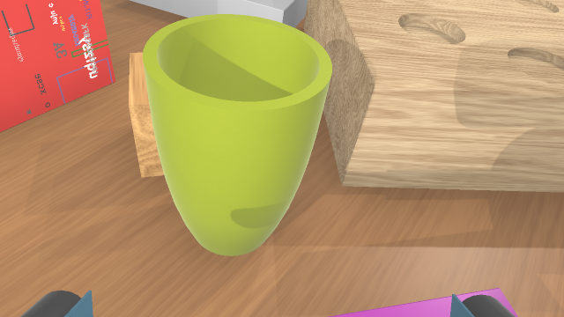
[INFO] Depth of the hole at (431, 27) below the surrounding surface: 0.8 centimeters
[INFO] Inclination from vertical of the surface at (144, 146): 0 deg
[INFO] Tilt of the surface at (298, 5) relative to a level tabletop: 90 deg
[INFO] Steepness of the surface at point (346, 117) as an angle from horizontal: 90 deg
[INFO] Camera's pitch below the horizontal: 43 deg
